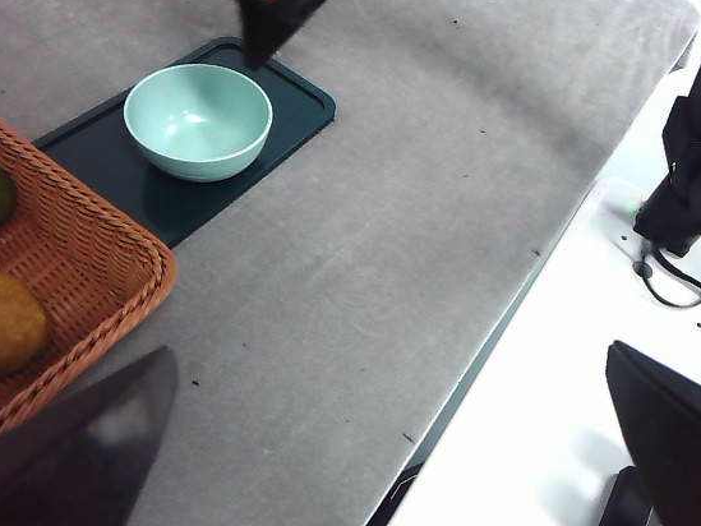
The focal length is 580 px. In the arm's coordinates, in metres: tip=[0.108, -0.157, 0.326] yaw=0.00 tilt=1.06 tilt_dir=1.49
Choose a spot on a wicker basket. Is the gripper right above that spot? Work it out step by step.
Wicker basket: at (98, 271)
Where the gripper would land: below the picture
Offset right in the picture ≈ -0.188 m
Offset up in the picture ≈ 0.200 m
Picture right, in the arm's axes = (cos(yaw), sin(yaw)) = (cos(0.00), sin(0.00)) = (1.000, 0.000)
Picture up, in the arm's axes = (-sin(yaw), cos(yaw)) = (0.000, 1.000)
Move = offset right × picture right + offset up × picture up = -0.188 × (1.000, 0.000) + 0.200 × (0.000, 1.000) = (-0.188, 0.200) m
New position = tip + move = (0.108, -0.157) + (-0.188, 0.200) = (-0.080, 0.043) m
Length of the move = √((-0.188)² + 0.200²) = 0.274 m
Lined up (within 0.02 m)? 0.274 ≥ 0.02, so no
